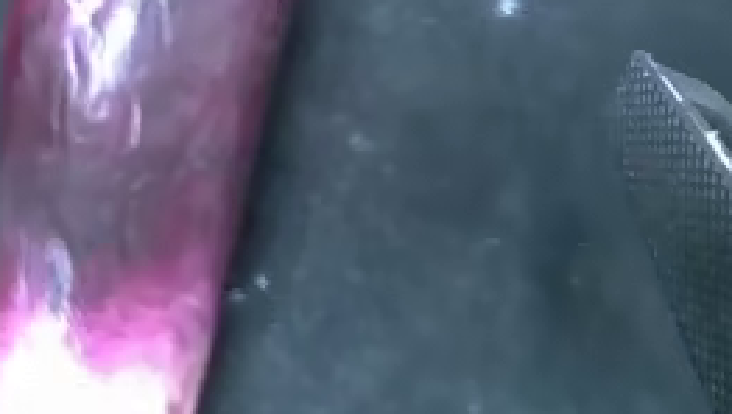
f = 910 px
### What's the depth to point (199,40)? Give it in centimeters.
approx. 13.3 cm

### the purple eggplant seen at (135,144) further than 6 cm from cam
yep

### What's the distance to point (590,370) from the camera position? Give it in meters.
approx. 0.187 m

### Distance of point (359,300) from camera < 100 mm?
nope

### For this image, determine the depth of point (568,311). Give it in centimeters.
approx. 18.5 cm

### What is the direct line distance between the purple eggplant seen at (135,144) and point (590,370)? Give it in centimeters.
approx. 10.2 cm

